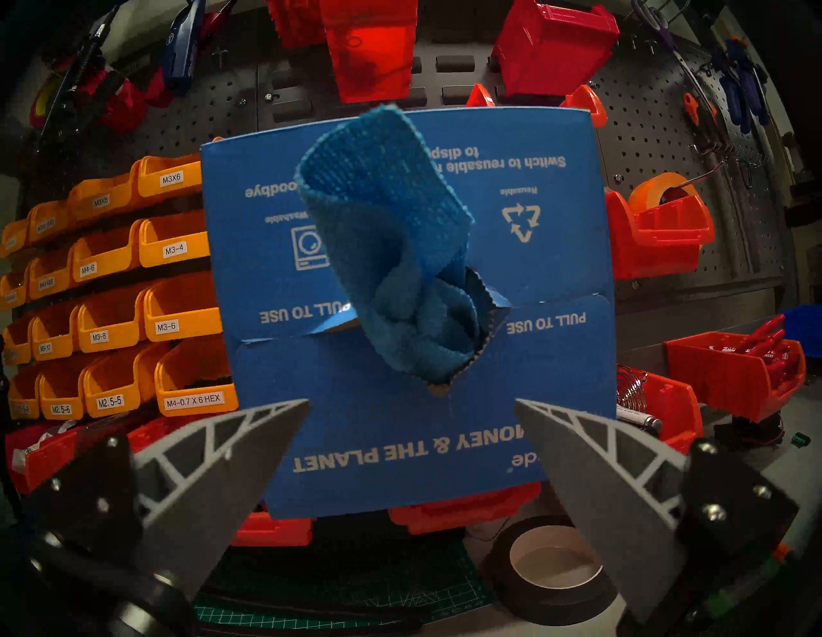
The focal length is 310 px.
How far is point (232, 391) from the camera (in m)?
0.289
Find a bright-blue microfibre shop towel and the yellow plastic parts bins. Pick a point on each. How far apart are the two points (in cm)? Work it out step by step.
Bright-blue microfibre shop towel: pixel (391, 249), depth ≈ 9.1 cm
Yellow plastic parts bins: pixel (173, 239), depth ≈ 28.2 cm
Difference in the image plane ≈ 23.8 cm
Depth difference = 28.2 - 9.1 = 19.1 cm
Distance = √(difference in the image plane² + depth difference²) = √(23.8² + 19.1²) = 30.5 cm
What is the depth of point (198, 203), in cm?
35.0
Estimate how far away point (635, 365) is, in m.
0.372
